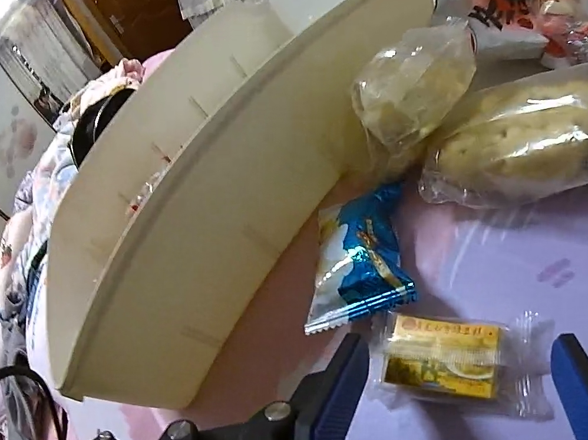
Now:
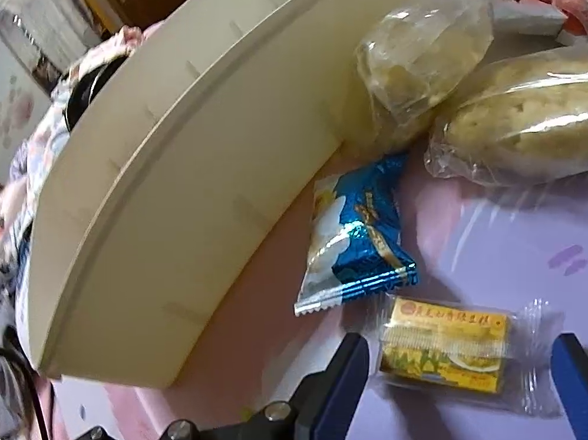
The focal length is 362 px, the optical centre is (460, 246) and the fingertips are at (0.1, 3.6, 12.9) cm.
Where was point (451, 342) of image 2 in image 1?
[448, 352]
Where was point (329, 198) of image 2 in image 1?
[333, 226]
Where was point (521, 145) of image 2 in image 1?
[506, 168]
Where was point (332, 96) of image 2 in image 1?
[331, 129]
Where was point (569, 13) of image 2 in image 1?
[549, 37]
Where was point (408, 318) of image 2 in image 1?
[409, 332]
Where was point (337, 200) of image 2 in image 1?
[340, 228]
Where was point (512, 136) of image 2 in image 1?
[498, 161]
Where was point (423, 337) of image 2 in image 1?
[422, 349]
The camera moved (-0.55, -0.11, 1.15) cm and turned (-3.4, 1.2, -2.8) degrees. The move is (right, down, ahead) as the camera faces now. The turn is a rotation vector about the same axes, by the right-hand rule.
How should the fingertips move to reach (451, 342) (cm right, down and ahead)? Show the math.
In image 1: (448, 352)
Lens distortion: small
Corrected for the turn = (448, 352) rotated by (3.4, -1.2, 2.8) degrees = (436, 328)
Parallax in x = 436 - 451 = -15 px
Pixels from centre = 436 - 460 = -24 px
Depth = (focal length × move right - pixels from centre × move ahead) / parallax = (362 × (-0.55) - (-24) × 1.15) / (-15) = (-199.1 - (-27.6)) / (-15) = -171.5 / (-15) = 11.4 cm
Right of the camera = (x - centre x) × depth / focal length = (451 - 460) × 11.4 / 362 = -0.3 cm
Down from the camera = (y - centre y) × depth / focal length = (342 - 246) × 11.4 / 362 = 3.0 cm
From the fingertips = (right, down, depth) - fingertips = (-0.3, 3.0, 11.4) - (0.1, 3.6, 12.9) = (-0.4, -0.6, -1.5) cm
Between the fingers? yes
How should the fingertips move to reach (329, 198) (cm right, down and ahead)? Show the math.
In image 1: (333, 226)
Lens distortion: small
Corrected for the turn = (333, 226) rotated by (3.4, -1.2, 2.8) degrees = (325, 198)
Parallax in x = 325 - 329 = -4 px, too small to triangulate
Depth by eye ≈ 14.2 cm
Right of the camera ≈ -5.4 cm
Down from the camera ≈ -2.0 cm
From the fingertips = (right, down, depth) - fingertips = (-5.4, -2.0, 14.2) - (0.1, 3.6, 12.9) = (-5.5, -5.6, 1.3) cm
Between the fingers? no
